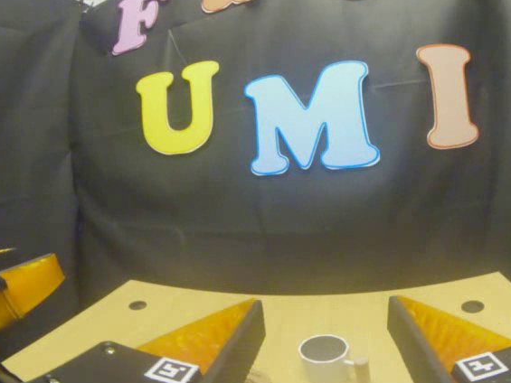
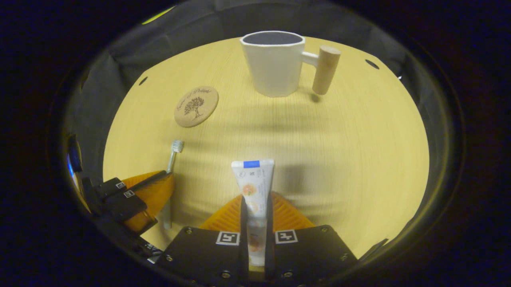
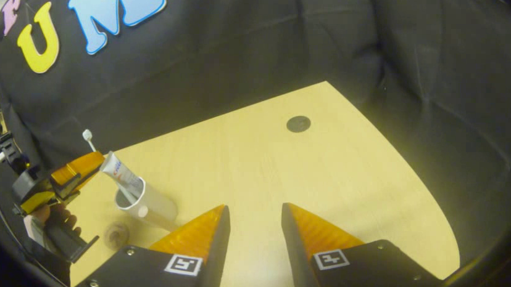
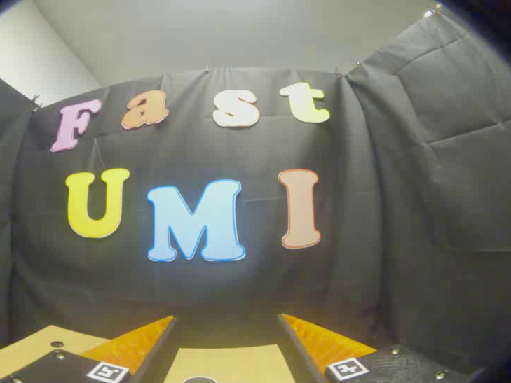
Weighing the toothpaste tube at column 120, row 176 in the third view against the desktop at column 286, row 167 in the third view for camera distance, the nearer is the toothpaste tube.
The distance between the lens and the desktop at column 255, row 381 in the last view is 40.1 cm.
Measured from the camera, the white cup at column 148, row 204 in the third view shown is 27.7 cm away.
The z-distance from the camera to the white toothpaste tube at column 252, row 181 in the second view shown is 12.8 cm.
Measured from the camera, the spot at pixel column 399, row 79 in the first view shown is 62.9 cm away.
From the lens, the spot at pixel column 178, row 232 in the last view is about 71.8 cm away.
